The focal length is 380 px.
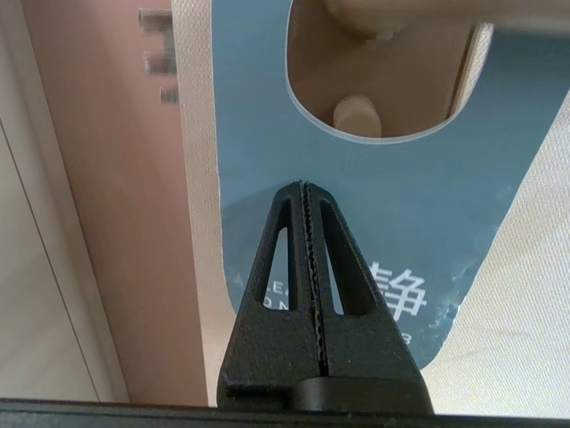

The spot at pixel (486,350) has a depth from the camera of 229 millimetres.
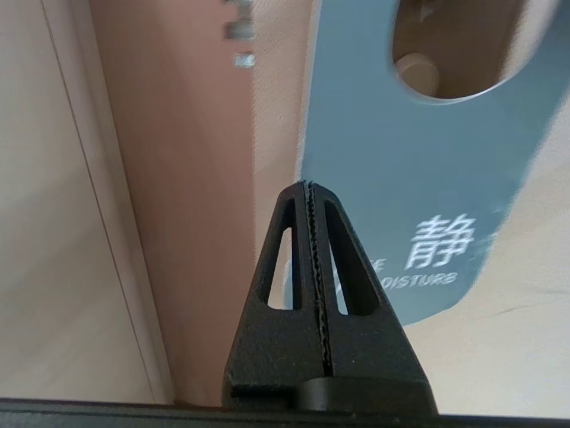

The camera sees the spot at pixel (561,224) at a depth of 207 millimetres.
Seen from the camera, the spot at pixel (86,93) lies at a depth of 397 millimetres.
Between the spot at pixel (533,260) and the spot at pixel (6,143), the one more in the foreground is the spot at pixel (533,260).
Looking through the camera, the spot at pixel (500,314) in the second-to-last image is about 213 millimetres away.
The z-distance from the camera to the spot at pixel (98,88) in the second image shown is 408 millimetres.
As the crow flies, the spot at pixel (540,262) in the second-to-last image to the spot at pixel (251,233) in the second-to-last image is 147 millimetres.
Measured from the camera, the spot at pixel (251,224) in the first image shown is 133 millimetres away.
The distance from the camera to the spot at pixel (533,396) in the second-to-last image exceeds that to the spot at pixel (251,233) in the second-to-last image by 108 millimetres.
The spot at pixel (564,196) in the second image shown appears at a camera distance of 199 millimetres.
